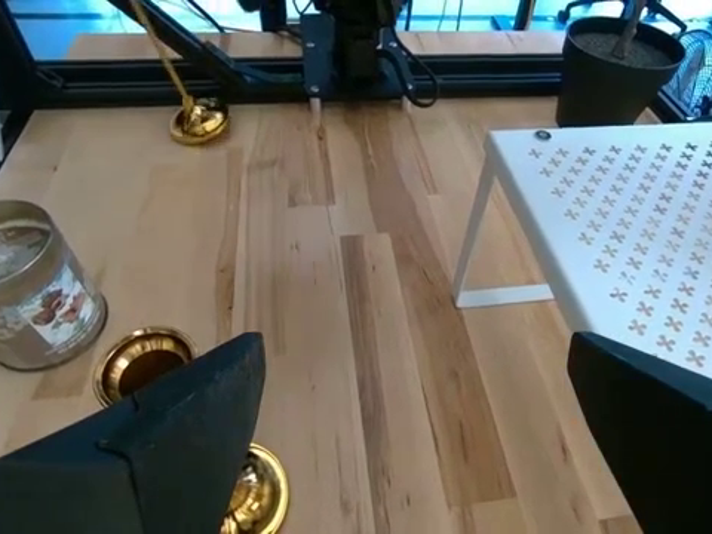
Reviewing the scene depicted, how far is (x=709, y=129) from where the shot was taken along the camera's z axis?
0.27 m

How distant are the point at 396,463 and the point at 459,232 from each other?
0.704 feet

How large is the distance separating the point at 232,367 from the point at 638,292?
0.18 metres

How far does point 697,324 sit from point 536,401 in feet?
0.52

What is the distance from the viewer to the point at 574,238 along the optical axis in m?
0.21

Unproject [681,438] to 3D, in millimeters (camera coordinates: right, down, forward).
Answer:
(50, 26, 71)

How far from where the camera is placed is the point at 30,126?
52.0 cm

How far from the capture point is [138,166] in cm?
48.3

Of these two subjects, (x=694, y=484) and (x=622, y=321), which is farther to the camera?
(x=622, y=321)

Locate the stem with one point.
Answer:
(159,54)

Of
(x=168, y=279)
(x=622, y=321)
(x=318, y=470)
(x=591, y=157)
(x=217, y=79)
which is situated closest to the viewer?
(x=622, y=321)

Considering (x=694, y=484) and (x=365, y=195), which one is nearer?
(x=694, y=484)

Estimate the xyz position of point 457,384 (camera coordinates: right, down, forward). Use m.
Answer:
(0.072, 0.083, 0.334)

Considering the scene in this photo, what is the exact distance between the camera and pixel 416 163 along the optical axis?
19.49 inches

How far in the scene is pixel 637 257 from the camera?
207 millimetres

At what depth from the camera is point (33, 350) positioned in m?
0.32

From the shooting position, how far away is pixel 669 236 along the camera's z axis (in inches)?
8.48

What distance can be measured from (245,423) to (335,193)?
15.03 inches
